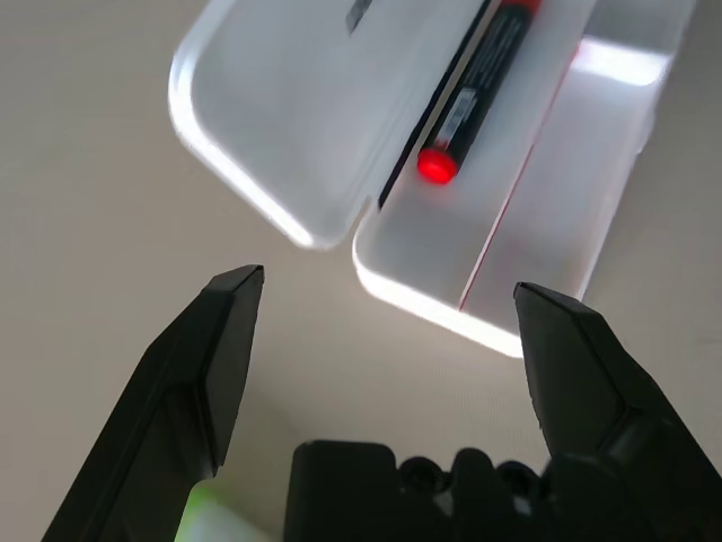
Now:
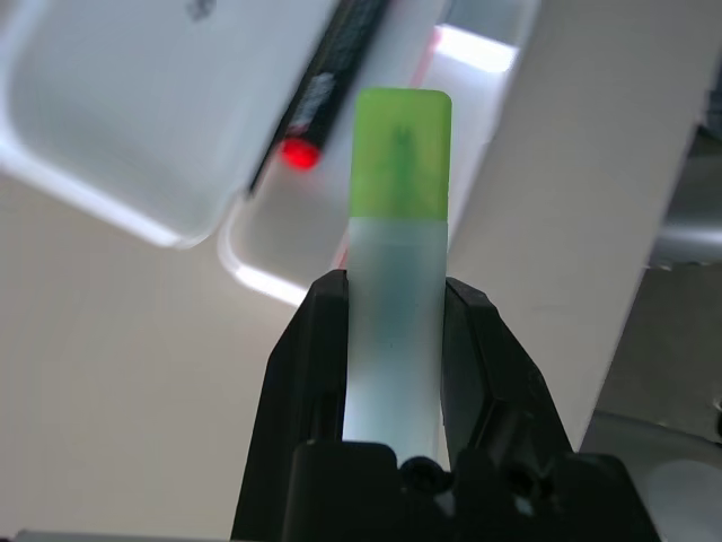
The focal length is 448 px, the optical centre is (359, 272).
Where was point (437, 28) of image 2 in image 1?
[580, 45]
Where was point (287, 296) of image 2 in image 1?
[415, 308]
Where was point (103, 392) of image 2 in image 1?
hidden
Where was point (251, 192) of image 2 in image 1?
[380, 202]
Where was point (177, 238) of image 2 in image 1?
[314, 239]
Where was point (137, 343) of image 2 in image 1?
[258, 347]
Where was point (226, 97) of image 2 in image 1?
[368, 107]
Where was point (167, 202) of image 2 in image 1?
[309, 201]
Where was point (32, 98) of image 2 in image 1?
[216, 84]
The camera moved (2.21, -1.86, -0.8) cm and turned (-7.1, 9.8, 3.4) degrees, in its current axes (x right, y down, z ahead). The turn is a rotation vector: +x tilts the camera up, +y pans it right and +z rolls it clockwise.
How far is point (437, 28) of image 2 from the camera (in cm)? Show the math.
Match in image 1: (580, 45)
Lens distortion: small
Without the rotation = (580, 45) rotated by (7.1, -9.8, -3.4) degrees = (488, -23)
Parallax in x = 488 − 437 = 51 px
Pixels from centre = 488 − 359 = 129 px
Depth = (focal length × move right − pixels from centre × move ahead) / parallax = (448 × 2.21 − 129 × (-0.8)) / 51 = (990.08 − (-103.2)) / 51 = 1093.28 / 51 = 21.4 cm
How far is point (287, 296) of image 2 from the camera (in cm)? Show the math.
Match in image 1: (415, 308)
Lens distortion: small
Without the rotation = (415, 308) rotated by (7.1, -9.8, -3.4) degrees = (338, 251)
Parallax in x = 338 − 287 = 51 px
Pixels from centre = 338 − 359 = -21 px
Depth = (focal length × move right − pixels from centre × move ahead) / parallax = (448 × 2.21 − (-21) × (-0.8)) / 51 = (990.08 − 16.8) / 51 = 973.28 / 51 = 19.1 cm
